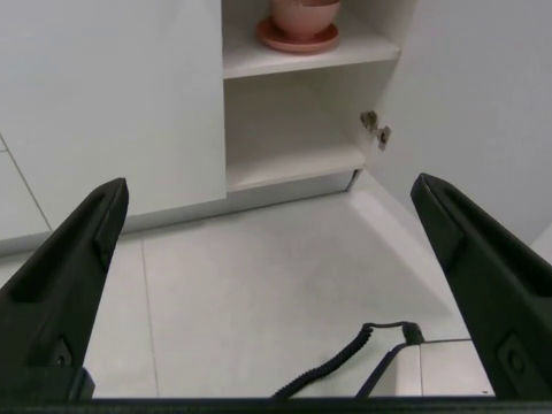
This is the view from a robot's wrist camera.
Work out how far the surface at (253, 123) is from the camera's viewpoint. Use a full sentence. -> The estimated depth of the surface at (253, 123) from the camera is 39.7 in.
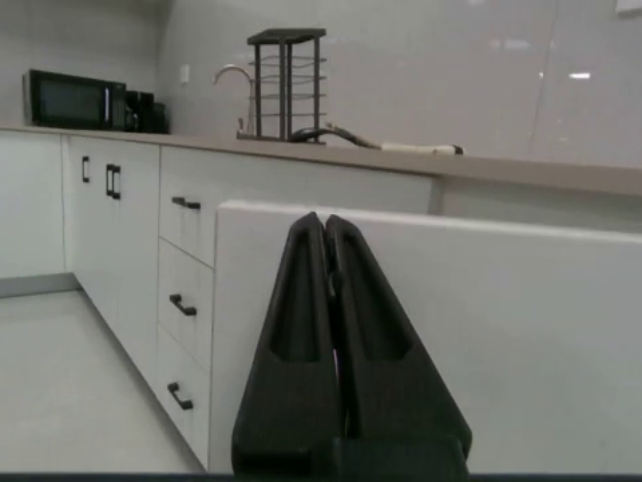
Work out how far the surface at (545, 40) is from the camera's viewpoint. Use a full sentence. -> The estimated depth of the surface at (545, 40) from the camera is 34.1 in.
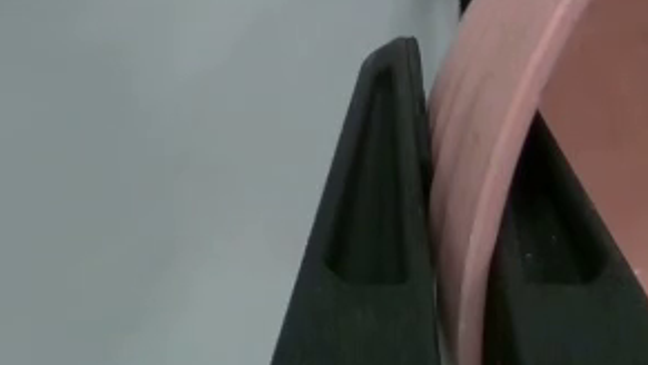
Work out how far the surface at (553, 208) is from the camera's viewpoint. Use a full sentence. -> The estimated depth of the surface at (553, 208) from the camera is 3.4 in.
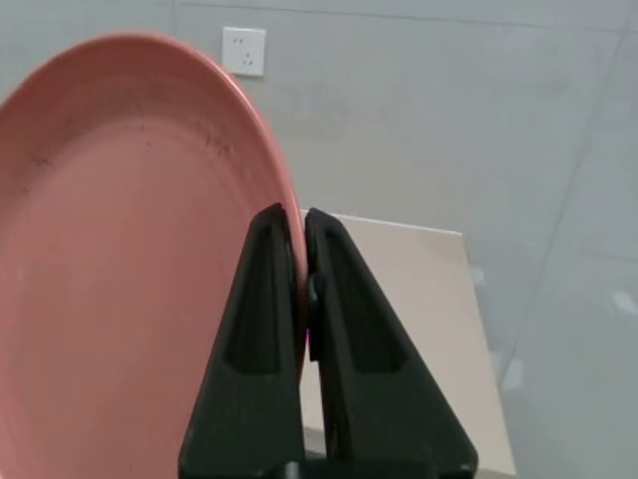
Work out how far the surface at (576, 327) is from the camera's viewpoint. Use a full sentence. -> The estimated depth of the surface at (576, 327) from the camera is 43.0 in.
